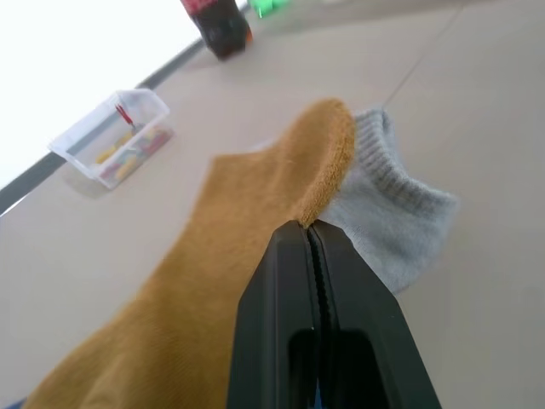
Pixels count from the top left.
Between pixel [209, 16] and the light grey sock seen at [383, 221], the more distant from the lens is pixel [209, 16].
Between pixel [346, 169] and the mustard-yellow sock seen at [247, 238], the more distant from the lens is the mustard-yellow sock seen at [247, 238].
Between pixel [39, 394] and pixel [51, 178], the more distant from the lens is pixel [51, 178].
